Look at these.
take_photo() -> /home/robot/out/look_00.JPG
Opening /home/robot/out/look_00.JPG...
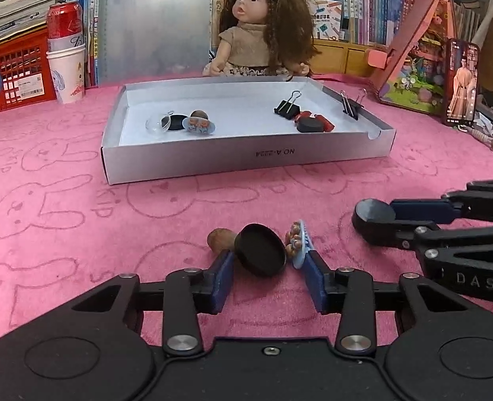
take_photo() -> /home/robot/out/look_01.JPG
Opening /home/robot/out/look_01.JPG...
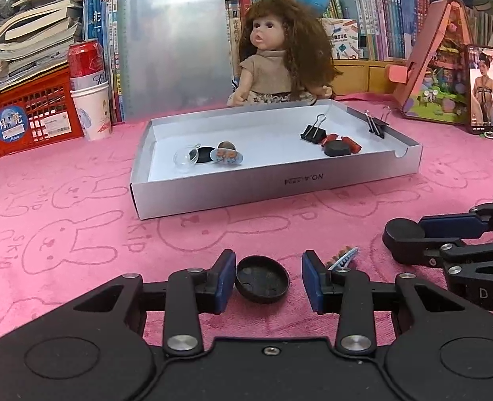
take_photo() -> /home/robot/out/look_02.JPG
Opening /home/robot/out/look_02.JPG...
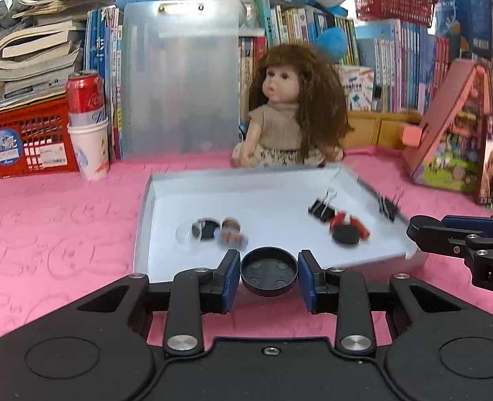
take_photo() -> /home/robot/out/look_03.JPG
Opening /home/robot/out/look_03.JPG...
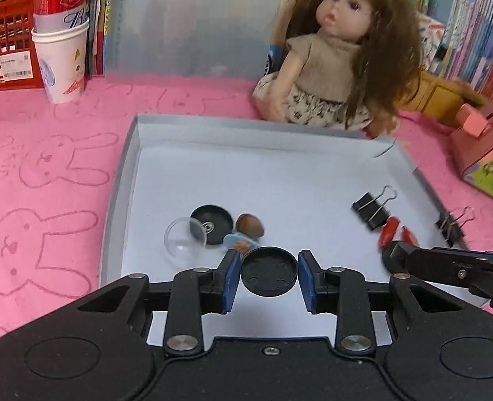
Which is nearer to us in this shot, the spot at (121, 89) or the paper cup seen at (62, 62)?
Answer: the paper cup seen at (62, 62)
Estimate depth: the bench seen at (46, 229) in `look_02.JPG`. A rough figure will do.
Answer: 34 cm
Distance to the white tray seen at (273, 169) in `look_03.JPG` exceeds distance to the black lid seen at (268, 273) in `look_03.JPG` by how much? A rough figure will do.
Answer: 13 cm
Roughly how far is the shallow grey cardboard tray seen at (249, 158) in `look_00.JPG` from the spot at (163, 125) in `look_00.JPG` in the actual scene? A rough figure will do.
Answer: 14 cm
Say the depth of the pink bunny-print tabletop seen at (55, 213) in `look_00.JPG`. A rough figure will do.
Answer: 21 cm
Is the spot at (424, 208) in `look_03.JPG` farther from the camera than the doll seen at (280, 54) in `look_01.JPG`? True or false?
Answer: false
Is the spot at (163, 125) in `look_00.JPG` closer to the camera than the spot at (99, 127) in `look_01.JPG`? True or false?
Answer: true
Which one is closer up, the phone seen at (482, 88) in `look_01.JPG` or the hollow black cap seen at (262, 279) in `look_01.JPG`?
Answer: the hollow black cap
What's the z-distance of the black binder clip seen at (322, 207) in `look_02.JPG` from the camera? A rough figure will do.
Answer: 38 cm
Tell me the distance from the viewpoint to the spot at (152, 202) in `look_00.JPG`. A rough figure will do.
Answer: 23 cm
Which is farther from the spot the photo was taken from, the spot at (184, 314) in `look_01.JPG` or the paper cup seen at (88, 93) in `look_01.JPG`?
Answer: the paper cup seen at (88, 93) in `look_01.JPG`
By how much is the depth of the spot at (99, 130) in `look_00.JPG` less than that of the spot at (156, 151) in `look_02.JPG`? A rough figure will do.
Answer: 21 cm
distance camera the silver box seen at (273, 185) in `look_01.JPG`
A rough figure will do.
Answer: 26 cm
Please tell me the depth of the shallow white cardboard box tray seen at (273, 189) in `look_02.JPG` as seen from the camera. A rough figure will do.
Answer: 45 cm
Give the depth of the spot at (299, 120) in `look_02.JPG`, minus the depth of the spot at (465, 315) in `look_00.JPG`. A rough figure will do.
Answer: 43 cm
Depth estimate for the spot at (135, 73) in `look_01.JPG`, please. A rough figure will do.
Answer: 53 cm
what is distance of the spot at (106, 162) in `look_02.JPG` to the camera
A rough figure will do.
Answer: 49 cm
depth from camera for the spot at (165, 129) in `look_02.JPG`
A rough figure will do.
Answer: 54 cm
